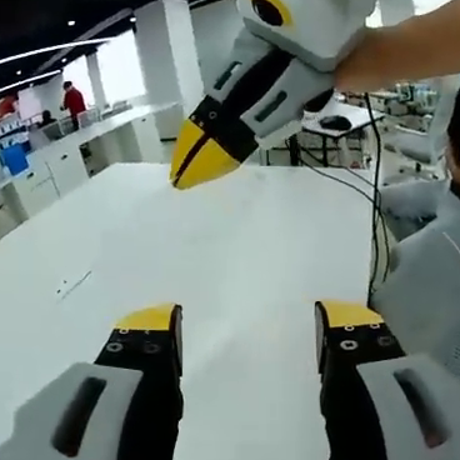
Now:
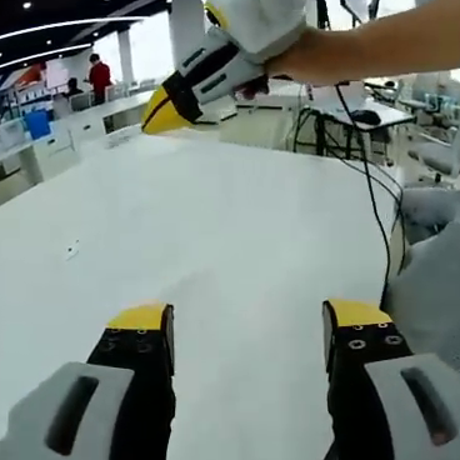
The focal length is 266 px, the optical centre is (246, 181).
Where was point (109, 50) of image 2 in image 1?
[79, 75]
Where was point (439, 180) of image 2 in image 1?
[419, 169]
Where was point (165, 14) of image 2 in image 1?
[131, 33]
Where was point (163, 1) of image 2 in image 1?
[127, 21]
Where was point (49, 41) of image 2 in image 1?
[19, 72]
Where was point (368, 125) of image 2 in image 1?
[339, 131]
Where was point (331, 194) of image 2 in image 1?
[308, 206]
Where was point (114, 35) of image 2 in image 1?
[82, 59]
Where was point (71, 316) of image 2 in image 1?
[70, 358]
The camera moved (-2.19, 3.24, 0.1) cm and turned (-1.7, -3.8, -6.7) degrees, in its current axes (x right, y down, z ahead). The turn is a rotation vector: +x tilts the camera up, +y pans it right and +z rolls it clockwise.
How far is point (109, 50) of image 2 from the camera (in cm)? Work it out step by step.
Match in image 1: (79, 75)
Lens distortion: too large to triangulate
Estimated depth ≈ 497.5 cm
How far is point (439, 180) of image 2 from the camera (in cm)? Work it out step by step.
Match in image 1: (419, 169)
Lens distortion: too large to triangulate
Estimated depth ≈ 161.8 cm
